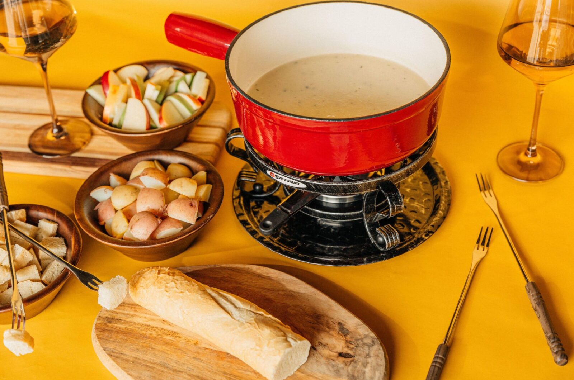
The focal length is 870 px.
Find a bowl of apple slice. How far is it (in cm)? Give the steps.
Location: (149, 103)
Edges: (83, 110), (215, 94)
Span in pixels = √((215 − 83)² + (110 − 94)²) = 133 px
Real span ≈ 16.5 cm
Depth = focal length × real span / span in pixels = 870 × 16.5 / 133 = 107.9 cm
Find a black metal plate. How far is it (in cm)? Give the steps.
Location: (348, 234)
Edges: (248, 232), (446, 212)
Span in pixels = √((446 − 248)² + (232 − 212)²) = 199 px
Real span ≈ 21.6 cm
Depth = focal length × real span / span in pixels = 870 × 21.6 / 199 = 94.4 cm
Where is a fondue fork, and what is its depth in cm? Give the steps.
Location: (530, 283)
Edges: (476, 175), (564, 362)
Span in pixels = √((564 − 476)² + (362 − 175)²) = 207 px
Real span ≈ 20.3 cm
Depth = focal length × real span / span in pixels = 870 × 20.3 / 207 = 85.3 cm
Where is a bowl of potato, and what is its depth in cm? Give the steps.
Location: (150, 203)
Edges: (76, 217), (222, 188)
Span in pixels = √((222 − 76)² + (217 − 188)²) = 149 px
Real span ≈ 15.9 cm
Depth = focal length × real span / span in pixels = 870 × 15.9 / 149 = 92.8 cm
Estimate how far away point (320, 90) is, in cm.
92.0
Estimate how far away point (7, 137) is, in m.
1.131
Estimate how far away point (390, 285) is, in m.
0.910
